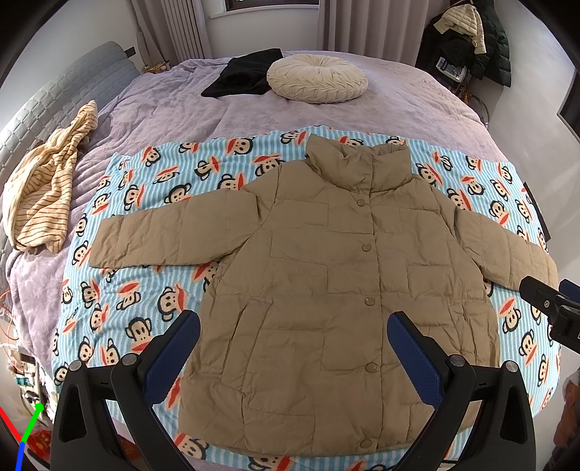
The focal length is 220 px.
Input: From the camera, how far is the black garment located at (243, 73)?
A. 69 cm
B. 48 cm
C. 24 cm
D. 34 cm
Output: A
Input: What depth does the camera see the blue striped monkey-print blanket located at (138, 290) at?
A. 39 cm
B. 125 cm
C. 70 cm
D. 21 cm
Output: A
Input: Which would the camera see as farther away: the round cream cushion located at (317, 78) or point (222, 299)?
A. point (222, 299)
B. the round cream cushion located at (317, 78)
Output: B
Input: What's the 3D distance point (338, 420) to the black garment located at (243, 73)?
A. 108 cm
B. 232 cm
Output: A
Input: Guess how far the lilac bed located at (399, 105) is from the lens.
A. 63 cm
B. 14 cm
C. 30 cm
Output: A
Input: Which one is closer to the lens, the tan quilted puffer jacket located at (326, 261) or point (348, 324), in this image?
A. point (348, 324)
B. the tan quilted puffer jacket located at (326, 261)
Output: A
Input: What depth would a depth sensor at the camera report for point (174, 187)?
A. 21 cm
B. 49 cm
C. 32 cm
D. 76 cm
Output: B
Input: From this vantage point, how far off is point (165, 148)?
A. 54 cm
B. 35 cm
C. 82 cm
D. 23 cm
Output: A
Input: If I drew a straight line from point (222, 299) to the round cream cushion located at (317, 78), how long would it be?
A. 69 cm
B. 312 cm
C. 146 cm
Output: A
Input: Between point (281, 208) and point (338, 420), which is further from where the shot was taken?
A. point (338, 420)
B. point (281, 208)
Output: B
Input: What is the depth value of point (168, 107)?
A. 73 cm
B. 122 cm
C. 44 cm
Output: A
